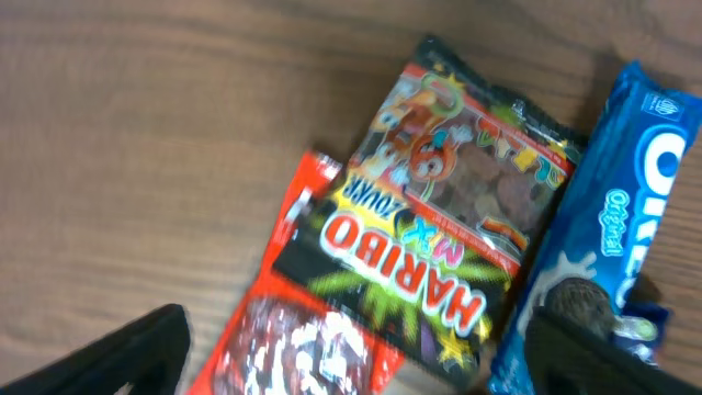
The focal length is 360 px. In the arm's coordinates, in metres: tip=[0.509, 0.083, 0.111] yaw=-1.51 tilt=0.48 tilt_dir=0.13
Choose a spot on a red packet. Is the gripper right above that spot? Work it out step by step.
Red packet: pixel (318, 346)
Spot straight below the gripper: (356, 267)
Offset right in the picture ≈ -0.020 m
Offset up in the picture ≈ -0.042 m
Picture right, in the arm's axes = (cos(yaw), sin(yaw)) = (cos(-1.51), sin(-1.51)) = (0.061, -0.998)
Picture up, in the arm's axes = (-sin(yaw), cos(yaw)) = (0.998, 0.061)
Move = offset right × picture right + offset up × picture up = -0.020 × (0.061, -0.998) + (-0.042) × (0.998, 0.061) = (-0.043, 0.017) m
New position = tip + move = (0.509, 0.083) + (-0.043, 0.017) = (0.466, 0.100) m
Distance to move = √((-0.043)² + 0.017²) = 0.046 m
Lined up (within 0.02 m)? 0.046 ≥ 0.02, so no
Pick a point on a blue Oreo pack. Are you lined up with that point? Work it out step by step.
Blue Oreo pack: pixel (620, 237)
Spot straight below the gripper: (356, 267)
Offset right in the picture ≈ 0.126 m
Offset up in the picture ≈ 0.018 m
Picture right, in the arm's axes = (cos(yaw), sin(yaw)) = (cos(-1.51), sin(-1.51)) = (0.061, -0.998)
Picture up, in the arm's axes = (-sin(yaw), cos(yaw)) = (0.998, 0.061)
Move = offset right × picture right + offset up × picture up = 0.126 × (0.061, -0.998) + 0.018 × (0.998, 0.061) = (0.026, -0.125) m
New position = tip + move = (0.509, 0.083) + (0.026, -0.125) = (0.535, -0.042) m
Distance to move = √(0.026² + (-0.125)²) = 0.128 m
Lined up (within 0.02 m)? 0.128 ≥ 0.02, so no
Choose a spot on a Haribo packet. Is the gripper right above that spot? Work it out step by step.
Haribo packet: pixel (440, 219)
Spot straight below the gripper: (356, 267)
Offset right in the picture ≈ 0.044 m
Offset up in the picture ≈ 0.024 m
Picture right, in the arm's axes = (cos(yaw), sin(yaw)) = (cos(-1.51), sin(-1.51)) = (0.061, -0.998)
Picture up, in the arm's axes = (-sin(yaw), cos(yaw)) = (0.998, 0.061)
Move = offset right × picture right + offset up × picture up = 0.044 × (0.061, -0.998) + 0.024 × (0.998, 0.061) = (0.027, -0.042) m
New position = tip + move = (0.509, 0.083) + (0.027, -0.042) = (0.536, 0.041) m
Distance to move = √(0.027² + (-0.042)²) = 0.050 m
Lined up (within 0.02 m)? 0.050 ≥ 0.02, so no
